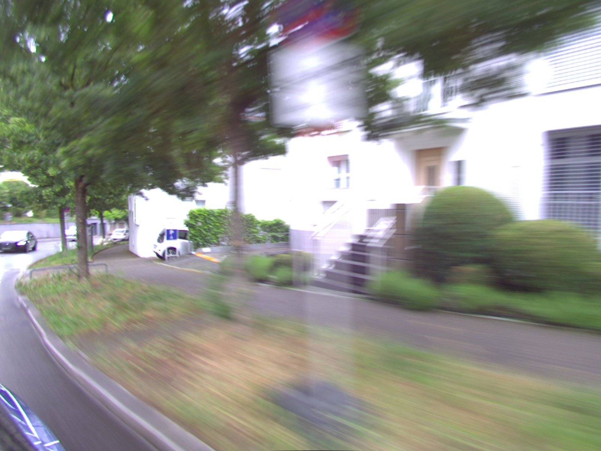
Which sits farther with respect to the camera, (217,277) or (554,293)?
(217,277)

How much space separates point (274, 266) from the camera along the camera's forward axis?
9258 millimetres

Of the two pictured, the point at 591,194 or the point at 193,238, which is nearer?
the point at 591,194

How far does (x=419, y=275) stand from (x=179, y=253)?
11.3m

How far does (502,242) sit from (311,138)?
446 cm

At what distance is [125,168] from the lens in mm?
6825

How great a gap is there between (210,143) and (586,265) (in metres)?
5.89

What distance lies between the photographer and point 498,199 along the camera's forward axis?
619 centimetres

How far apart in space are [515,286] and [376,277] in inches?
103

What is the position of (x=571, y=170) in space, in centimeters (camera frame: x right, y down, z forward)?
(543, -107, 725)

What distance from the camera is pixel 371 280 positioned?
7250 millimetres

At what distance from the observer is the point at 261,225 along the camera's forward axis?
16956 millimetres

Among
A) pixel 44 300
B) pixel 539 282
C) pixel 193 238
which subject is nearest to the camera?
pixel 539 282

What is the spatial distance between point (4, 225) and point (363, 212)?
4663 centimetres

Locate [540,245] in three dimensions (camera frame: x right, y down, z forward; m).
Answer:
(3.38, 0.28, 5.13)

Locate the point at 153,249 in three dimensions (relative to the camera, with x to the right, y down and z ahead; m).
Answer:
(-6.20, 0.99, 16.19)

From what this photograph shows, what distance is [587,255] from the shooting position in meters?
4.87

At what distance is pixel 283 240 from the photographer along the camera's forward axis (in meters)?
17.8

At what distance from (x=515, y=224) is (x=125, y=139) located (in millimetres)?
6221

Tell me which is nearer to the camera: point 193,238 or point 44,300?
point 44,300

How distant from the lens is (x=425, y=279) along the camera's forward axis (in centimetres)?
639

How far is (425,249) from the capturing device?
6571mm

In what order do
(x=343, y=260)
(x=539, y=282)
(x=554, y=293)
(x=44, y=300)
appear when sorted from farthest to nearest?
1. (x=343, y=260)
2. (x=44, y=300)
3. (x=554, y=293)
4. (x=539, y=282)
